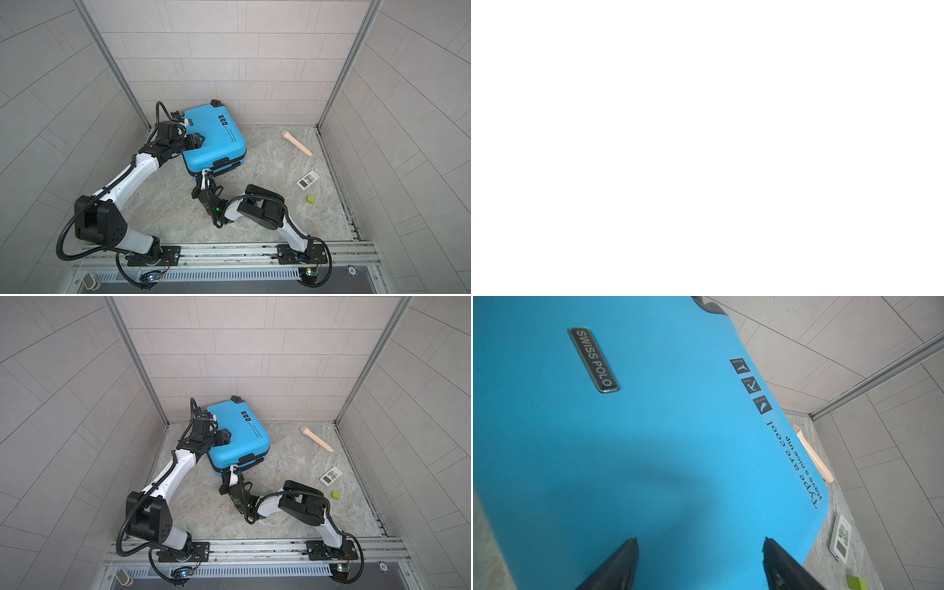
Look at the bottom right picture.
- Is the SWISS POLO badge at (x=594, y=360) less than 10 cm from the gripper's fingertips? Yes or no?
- no
